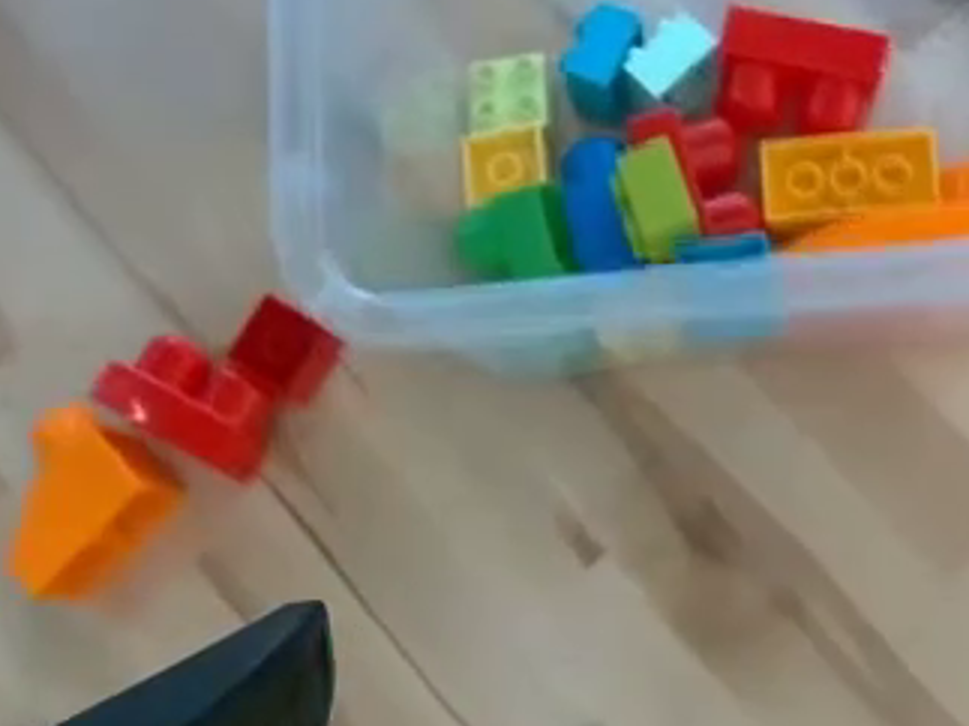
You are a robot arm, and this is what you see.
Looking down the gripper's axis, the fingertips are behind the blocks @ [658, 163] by 25.4 centimeters.
